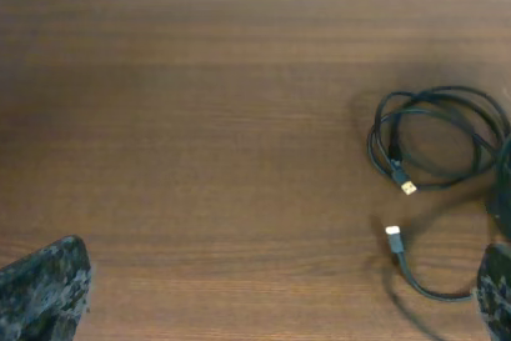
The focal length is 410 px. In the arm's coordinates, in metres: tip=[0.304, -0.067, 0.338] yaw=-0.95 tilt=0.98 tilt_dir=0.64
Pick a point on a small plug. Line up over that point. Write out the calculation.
Small plug: at (392, 230)
Going straight down, the gripper lands at: (298, 332)
Offset right in the picture ≈ 0.101 m
Offset up in the picture ≈ 0.096 m
Picture right, in the arm's axes = (cos(yaw), sin(yaw)) = (cos(-0.95), sin(-0.95)) = (0.582, -0.813)
Picture up, in the arm's axes = (-sin(yaw), cos(yaw)) = (0.813, 0.582)
Move = offset right × picture right + offset up × picture up = 0.101 × (0.582, -0.813) + 0.096 × (0.813, 0.582) = (0.137, -0.026) m
New position = tip + move = (0.304, -0.067) + (0.137, -0.026) = (0.441, -0.093) m
Length of the move = √(0.137² + (-0.026)²) = 0.139 m
Already lined up (within 0.02 m)? 0.139 ≥ 0.02, so no
